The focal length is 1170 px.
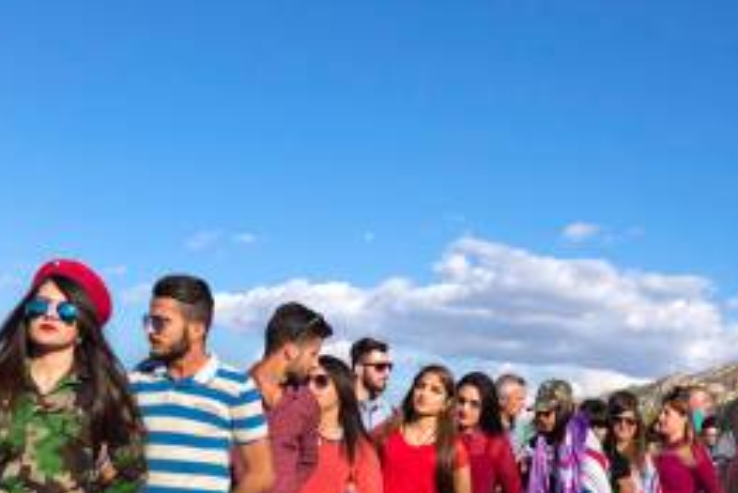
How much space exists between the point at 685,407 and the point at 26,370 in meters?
7.37

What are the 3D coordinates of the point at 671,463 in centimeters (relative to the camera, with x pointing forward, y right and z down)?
(1078, 287, 207)

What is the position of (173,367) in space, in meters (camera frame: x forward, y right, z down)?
(6.07, -0.96, 0.61)

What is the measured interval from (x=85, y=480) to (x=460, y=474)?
325 centimetres

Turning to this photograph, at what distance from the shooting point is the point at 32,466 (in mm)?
5401

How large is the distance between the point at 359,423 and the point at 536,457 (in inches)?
111

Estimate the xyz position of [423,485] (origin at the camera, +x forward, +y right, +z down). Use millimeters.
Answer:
(7766, 368, 1599)

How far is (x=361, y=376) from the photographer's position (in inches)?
349

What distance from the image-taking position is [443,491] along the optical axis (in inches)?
318

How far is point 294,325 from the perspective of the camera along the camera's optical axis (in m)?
6.94

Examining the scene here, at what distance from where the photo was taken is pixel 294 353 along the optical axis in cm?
693

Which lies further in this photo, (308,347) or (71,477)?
(308,347)

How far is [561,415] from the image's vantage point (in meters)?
11.0

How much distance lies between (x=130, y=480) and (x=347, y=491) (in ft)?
7.70

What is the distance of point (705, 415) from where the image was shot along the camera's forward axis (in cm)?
1302

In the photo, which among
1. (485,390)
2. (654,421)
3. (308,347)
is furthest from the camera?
(654,421)

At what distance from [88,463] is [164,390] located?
562 millimetres

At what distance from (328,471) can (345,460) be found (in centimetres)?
23

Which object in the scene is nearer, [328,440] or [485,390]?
[328,440]

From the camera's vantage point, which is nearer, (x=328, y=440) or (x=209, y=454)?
(x=209, y=454)

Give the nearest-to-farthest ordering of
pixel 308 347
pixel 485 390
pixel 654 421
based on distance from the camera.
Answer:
pixel 308 347
pixel 485 390
pixel 654 421

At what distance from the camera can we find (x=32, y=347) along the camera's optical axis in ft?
18.5

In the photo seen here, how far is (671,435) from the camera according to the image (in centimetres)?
1092
